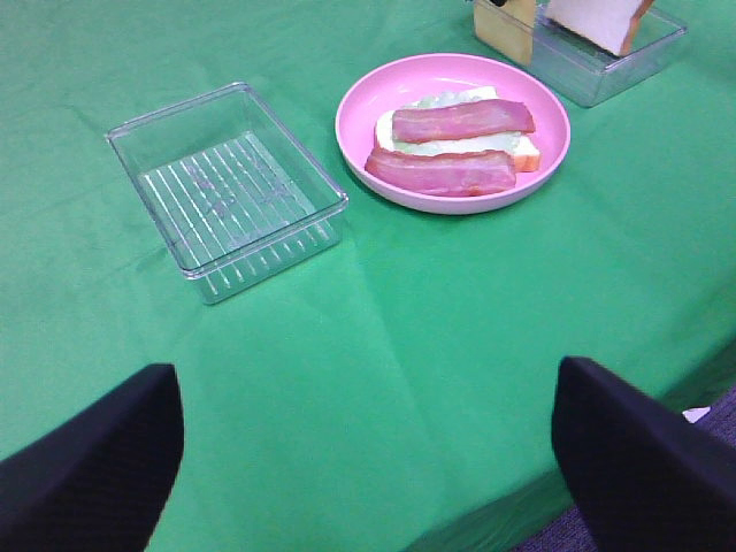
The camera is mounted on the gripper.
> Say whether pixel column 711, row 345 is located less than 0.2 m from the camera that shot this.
Nope
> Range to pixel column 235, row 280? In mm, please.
426 mm or so.
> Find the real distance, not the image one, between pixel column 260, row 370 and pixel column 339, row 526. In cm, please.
It's about 11.5 cm.
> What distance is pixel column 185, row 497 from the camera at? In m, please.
Roughly 0.341 m from the viewpoint.
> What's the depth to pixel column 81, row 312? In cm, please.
About 42.8 cm.
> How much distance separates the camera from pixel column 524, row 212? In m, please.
That's 0.483 m.
